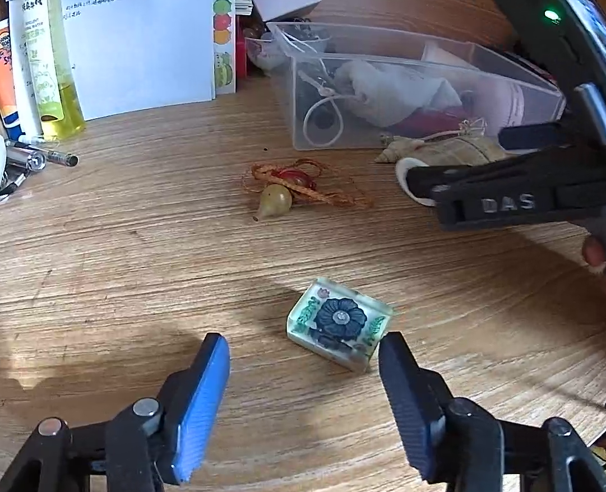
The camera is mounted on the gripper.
### How far from the small gourd charm near <292, 185> is point <536, 134>?
1) 8.5 cm 2) 16.9 cm
2

### Could you check if the small gourd charm near <292, 185> is closer to the camera than 9 cm?
1) Yes 2) No
2

### If you measured straight from point <419, 256> to the yellow spray bottle near <45, 54> with a ruler, what would you get?
1) 32.7 cm 2) 14.9 cm 3) 71.9 cm
1

### Tell me the distance from the camera to point <491, 29>.
1) 42.8 cm 2) 11.2 cm 3) 21.9 cm 4) 5.8 cm
1

### dist point <77, 397> to point <130, 303>?
1) 9.8 cm 2) 1.3 cm 3) 2.5 cm 4) 5.0 cm
4

### Which one is farther, camera-wise: point <77, 397> or the yellow spray bottle near <45, 54>?
1) the yellow spray bottle near <45, 54> 2) point <77, 397>
1

### dist point <161, 328> to point <490, 31>?
1) 32.0 cm 2) 61.8 cm 3) 16.6 cm
2

### Point <536, 134> is how far from the camera?
1) 100.9 cm 2) 57.4 cm 3) 32.7 cm 4) 18.6 cm
4

